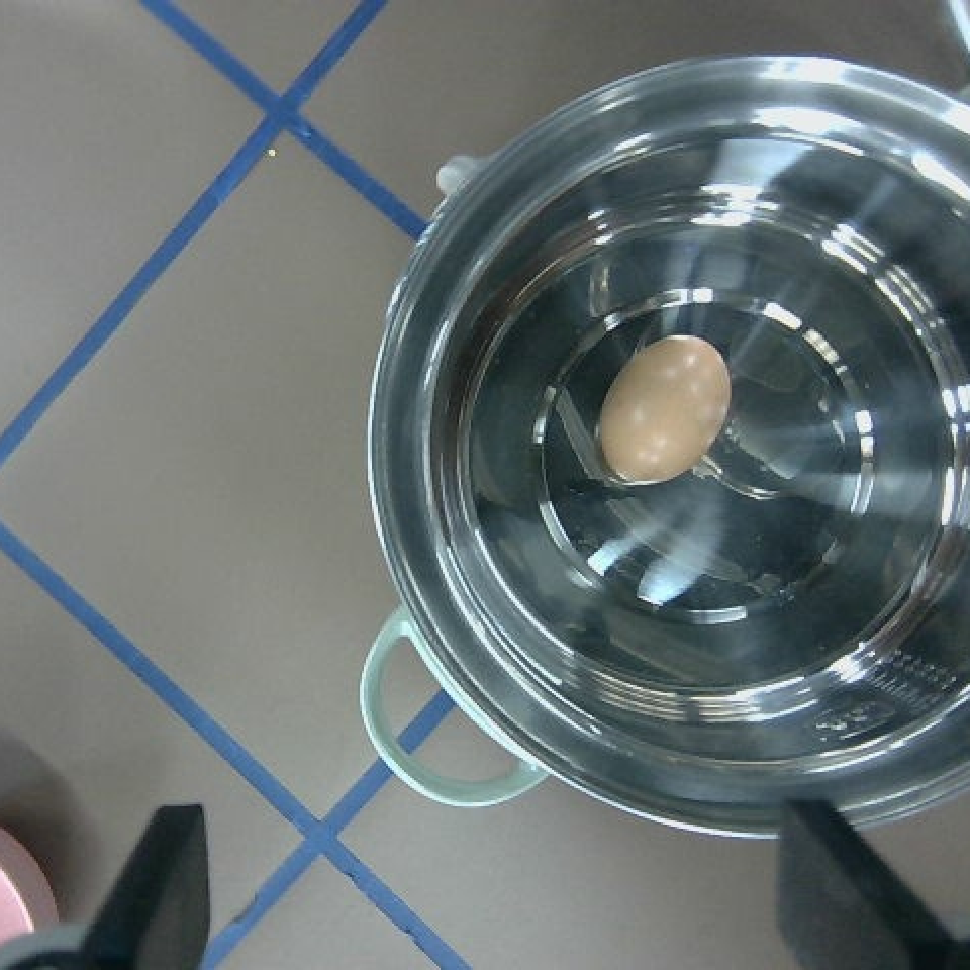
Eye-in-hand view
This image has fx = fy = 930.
How far does the pot at (x=809, y=615) sit to either side of the jaws in centimetres?
=> 14.1 centimetres right
How much should the end effector move right or left, up or down, and forward or back to get to the tan egg in centimetres?
=> 8.0 centimetres right, then 6.8 centimetres up, then 19.1 centimetres forward
By how much should the gripper move forward to bring its tips level with the pot at (x=809, y=615) in centimetres?
=> Approx. 20.3 centimetres
